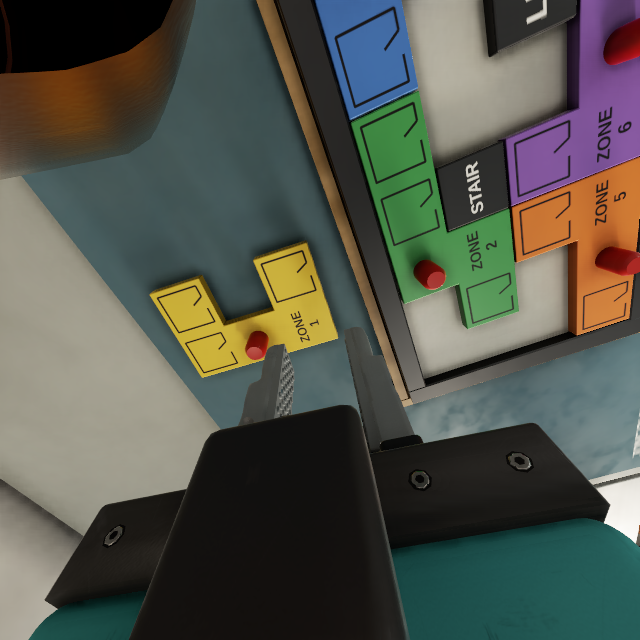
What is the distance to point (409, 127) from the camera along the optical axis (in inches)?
5.73

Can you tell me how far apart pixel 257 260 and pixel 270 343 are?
60 millimetres

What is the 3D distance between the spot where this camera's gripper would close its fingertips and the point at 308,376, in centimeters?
7.8

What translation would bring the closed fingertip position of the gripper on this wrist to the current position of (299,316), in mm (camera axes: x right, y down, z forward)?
(-13, -19, 39)

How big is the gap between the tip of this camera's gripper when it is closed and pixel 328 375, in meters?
0.078

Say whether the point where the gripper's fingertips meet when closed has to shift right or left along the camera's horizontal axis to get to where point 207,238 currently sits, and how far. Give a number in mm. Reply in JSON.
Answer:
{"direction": "left", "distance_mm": 69}

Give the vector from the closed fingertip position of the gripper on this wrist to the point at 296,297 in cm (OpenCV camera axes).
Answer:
(-1.5, -3.2, 3.3)

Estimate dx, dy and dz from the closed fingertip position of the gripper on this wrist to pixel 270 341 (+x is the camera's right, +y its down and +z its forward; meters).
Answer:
(-0.034, -0.002, 0.047)

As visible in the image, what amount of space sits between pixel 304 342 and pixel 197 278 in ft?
0.270

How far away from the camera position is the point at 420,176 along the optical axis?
15.6cm

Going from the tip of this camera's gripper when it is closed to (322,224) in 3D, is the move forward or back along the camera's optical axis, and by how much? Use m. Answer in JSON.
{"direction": "forward", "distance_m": 0.020}

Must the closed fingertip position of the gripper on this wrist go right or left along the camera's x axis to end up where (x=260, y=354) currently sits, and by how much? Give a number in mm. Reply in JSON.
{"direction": "left", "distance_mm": 38}

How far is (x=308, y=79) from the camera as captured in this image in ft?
0.444

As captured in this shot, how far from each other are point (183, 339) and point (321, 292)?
0.334ft

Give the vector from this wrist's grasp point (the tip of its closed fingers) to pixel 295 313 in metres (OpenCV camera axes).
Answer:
(-0.016, -0.021, 0.038)

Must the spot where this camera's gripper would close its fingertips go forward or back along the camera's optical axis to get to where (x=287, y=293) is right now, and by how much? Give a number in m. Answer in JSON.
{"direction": "forward", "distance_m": 0.031}

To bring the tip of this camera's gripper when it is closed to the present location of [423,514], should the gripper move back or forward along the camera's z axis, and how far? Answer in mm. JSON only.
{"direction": "back", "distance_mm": 102}

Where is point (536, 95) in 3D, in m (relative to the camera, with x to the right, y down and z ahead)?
(0.111, -0.115, 0.148)

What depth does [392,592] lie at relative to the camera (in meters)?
0.032

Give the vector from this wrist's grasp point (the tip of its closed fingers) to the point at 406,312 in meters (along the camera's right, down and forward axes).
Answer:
(0.061, -0.022, 0.043)
